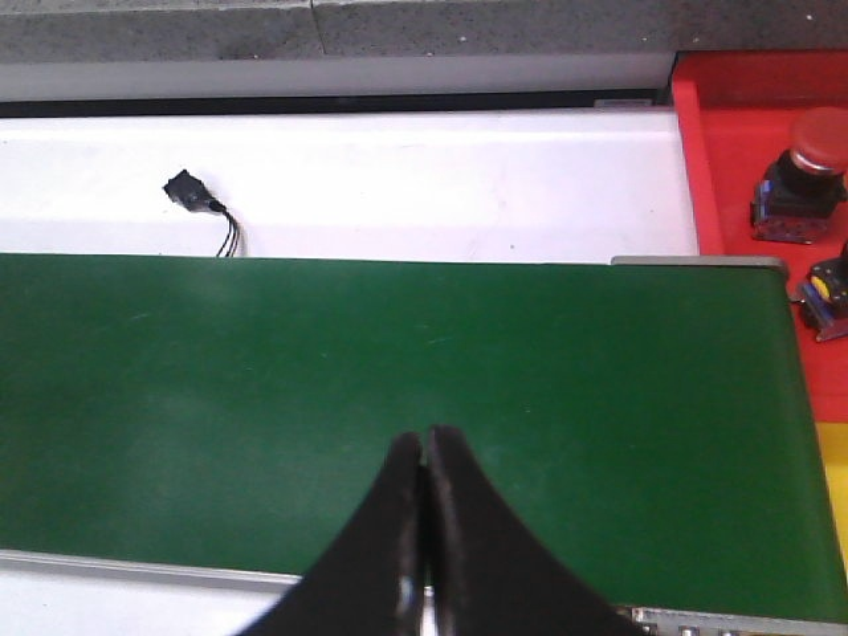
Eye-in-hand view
Query: Is the small black connector located at (187,191) right of the gripper or left of it?
(1) left (2) right
Result: 1
Query: How far is the small black connector located at (187,191) beyond where the jaws currently end, along the gripper axis?
(1) 111.9 cm (2) 206.1 cm (3) 60.7 cm (4) 32.9 cm
Result: 4
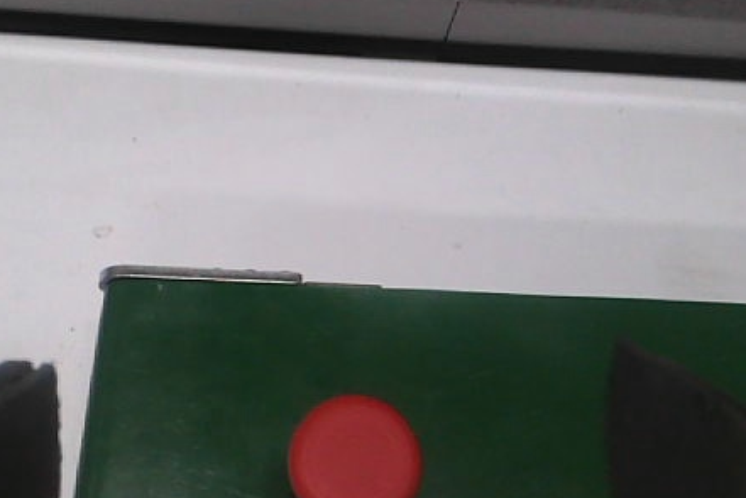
Query: How far is the red button beyond where the jaws currently end, along the gripper axis?
(1) 11.0 cm (2) 22.2 cm
Result: 1
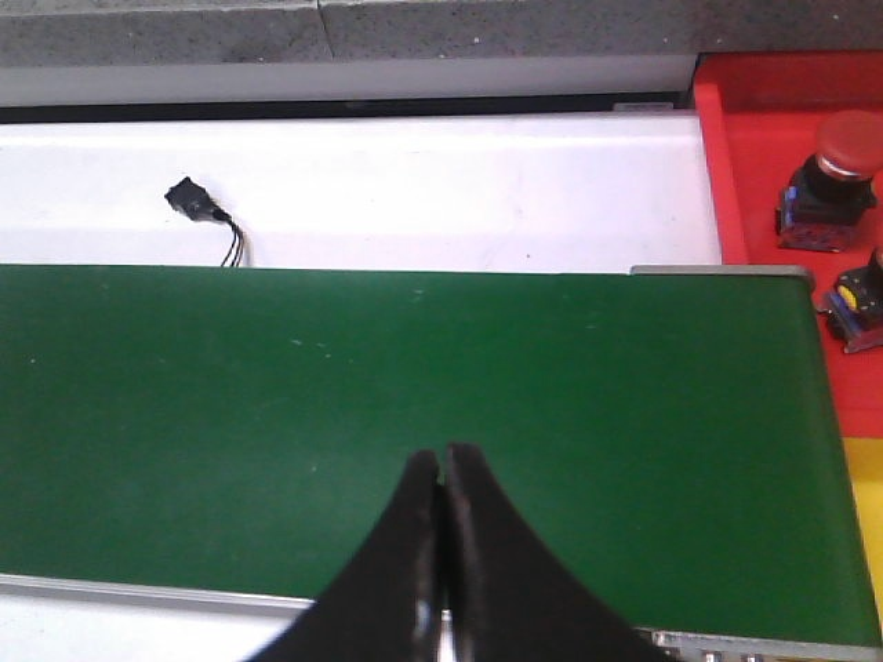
Query: How far is the red button beyond where the jaws currently end, along the gripper axis?
(1) 46.0 cm (2) 22.6 cm (3) 11.1 cm (4) 93.4 cm
Result: 2
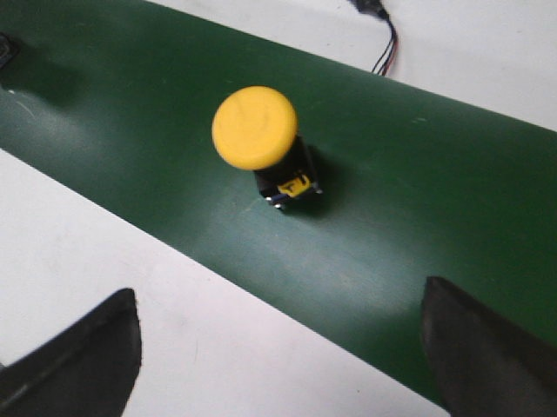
Query: How far is the yellow button located at (254,122) beyond where the jaws currently end, along the gripper axis?
(1) 3.3 cm (2) 7.0 cm
Result: 2
